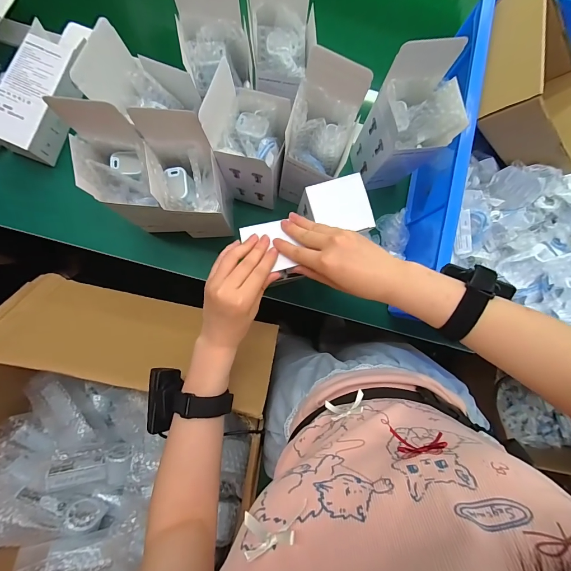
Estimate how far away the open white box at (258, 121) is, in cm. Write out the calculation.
Edges: (223, 58), (272, 209)
Actual size: about 20.9 cm
Apparent size = sqrt((272 - 223)^2 + (209 - 58)^2) = 159 px
Focal length: about 320 px
Depth = focal length * actual size / apparent size = 320 * 20.9 / 159 = 42.1 cm
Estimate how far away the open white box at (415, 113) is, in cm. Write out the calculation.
Edges: (456, 37), (386, 186)
Actual size: about 22.9 cm
Apparent size = sqrt((456 - 386)^2 + (186 - 37)^2) = 165 px
Depth = focal length * actual size / apparent size = 320 * 22.9 / 165 = 44.4 cm
